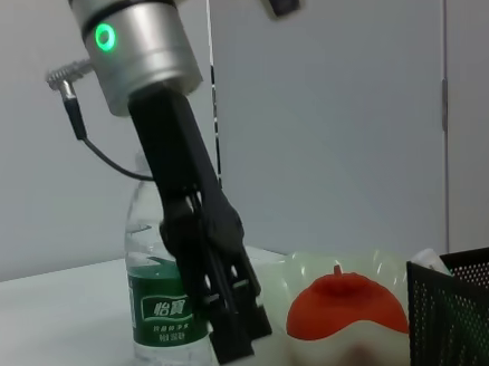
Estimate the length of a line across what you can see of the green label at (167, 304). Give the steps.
Real size ~ 6.4 cm
Edge pixels: (163, 263), (172, 347)
Size in the image = sqrt((172 - 163)**2 + (347 - 263)**2) = 84 px
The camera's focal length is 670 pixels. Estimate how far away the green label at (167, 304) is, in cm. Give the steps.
Depth = focal length * real size / size in the image = 670 * 6.4 / 84 = 51.0 cm
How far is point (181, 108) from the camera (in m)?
0.374
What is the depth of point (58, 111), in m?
0.900
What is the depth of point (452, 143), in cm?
64.5
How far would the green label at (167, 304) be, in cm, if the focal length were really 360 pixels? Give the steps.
Depth = focal length * real size / size in the image = 360 * 6.4 / 84 = 27.4 cm
